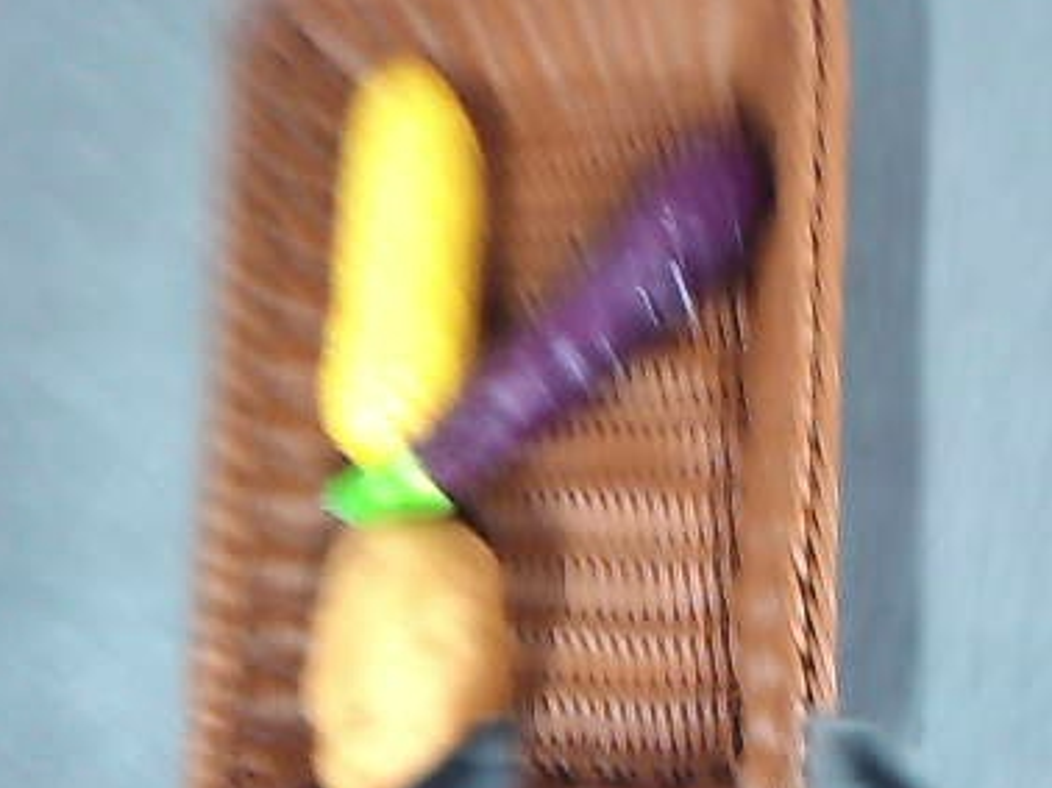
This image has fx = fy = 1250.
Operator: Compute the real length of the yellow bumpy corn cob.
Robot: About 5 inches.
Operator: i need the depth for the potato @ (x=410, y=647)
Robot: About 14 inches.
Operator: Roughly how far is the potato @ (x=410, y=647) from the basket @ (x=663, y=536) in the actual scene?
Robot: About 4 inches.
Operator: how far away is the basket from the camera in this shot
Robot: About 16 inches.
